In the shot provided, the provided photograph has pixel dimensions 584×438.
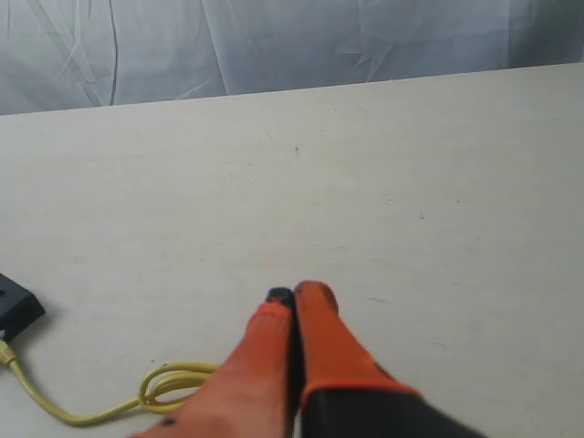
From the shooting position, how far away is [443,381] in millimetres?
277

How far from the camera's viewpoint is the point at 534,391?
0.870ft

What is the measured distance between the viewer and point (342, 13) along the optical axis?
0.71 m

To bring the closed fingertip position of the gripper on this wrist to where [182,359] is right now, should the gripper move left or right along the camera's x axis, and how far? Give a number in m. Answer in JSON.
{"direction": "left", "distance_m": 0.077}

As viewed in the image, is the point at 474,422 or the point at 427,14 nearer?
the point at 474,422

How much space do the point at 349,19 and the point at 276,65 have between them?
5.59 inches

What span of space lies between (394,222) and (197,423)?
35.5 cm

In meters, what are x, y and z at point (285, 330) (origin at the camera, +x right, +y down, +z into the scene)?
(-0.001, 0.026, 0.092)

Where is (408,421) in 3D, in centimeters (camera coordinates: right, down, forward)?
(1.6, 2.9, 6.1)

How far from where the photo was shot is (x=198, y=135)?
23.14 inches

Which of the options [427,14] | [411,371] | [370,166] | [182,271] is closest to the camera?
[411,371]

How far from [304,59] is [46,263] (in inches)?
20.33

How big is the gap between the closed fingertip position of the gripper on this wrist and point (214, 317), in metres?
0.23

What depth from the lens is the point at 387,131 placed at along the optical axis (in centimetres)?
53.2

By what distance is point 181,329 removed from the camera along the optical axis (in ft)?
1.10

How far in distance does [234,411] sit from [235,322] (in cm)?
27.7

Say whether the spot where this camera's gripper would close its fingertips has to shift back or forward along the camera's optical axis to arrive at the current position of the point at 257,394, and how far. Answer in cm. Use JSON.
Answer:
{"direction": "back", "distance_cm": 5.0}

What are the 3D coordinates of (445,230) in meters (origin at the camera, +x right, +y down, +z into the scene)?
(0.132, 0.025, 0.384)

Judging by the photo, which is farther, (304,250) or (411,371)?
(304,250)

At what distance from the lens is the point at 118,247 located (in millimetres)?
422

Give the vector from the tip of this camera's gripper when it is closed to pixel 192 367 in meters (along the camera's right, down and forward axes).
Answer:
(-0.065, 0.073, 0.171)

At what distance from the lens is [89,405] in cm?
29.5

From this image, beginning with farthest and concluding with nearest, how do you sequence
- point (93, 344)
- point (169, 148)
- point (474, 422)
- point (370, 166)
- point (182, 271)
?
point (169, 148)
point (370, 166)
point (182, 271)
point (93, 344)
point (474, 422)

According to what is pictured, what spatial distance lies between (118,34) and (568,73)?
0.69m

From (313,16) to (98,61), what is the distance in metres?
0.39

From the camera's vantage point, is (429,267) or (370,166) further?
(370,166)

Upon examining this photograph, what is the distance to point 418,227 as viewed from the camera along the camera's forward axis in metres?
0.39
